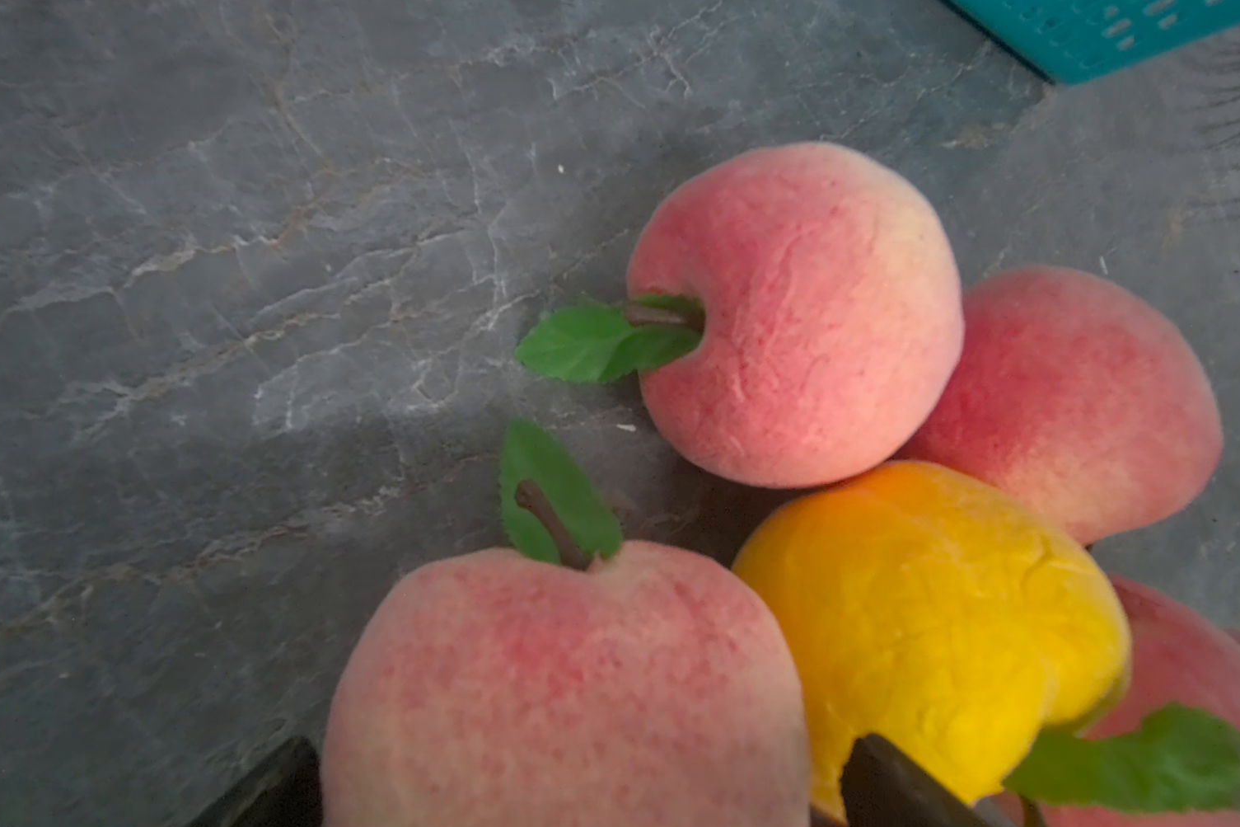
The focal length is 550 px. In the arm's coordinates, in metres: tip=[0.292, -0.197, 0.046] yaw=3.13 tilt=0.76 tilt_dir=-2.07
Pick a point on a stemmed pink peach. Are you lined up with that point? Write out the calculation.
Stemmed pink peach: pixel (565, 736)
Spot straight below the gripper: (582, 759)
Gap right in the picture ≈ -0.014 m
Gap up in the picture ≈ 0.012 m
Picture right, in the arm's axes = (cos(yaw), sin(yaw)) = (cos(3.13), sin(3.13)) = (-1.000, 0.012)
Picture up, in the arm's axes = (-sin(yaw), cos(yaw)) = (-0.012, -1.000)
Move = gap right × picture right + gap up × picture up = -0.014 × (-1.000, 0.012) + 0.012 × (-0.012, -1.000) = (0.014, -0.012) m
Goal = tip + move = (0.292, -0.197) + (0.014, -0.012) = (0.306, -0.209) m
Distance to move = √(0.014² + (-0.012)²) = 0.018 m
Lined up (within 0.02 m)? 0.018 < 0.02, so yes
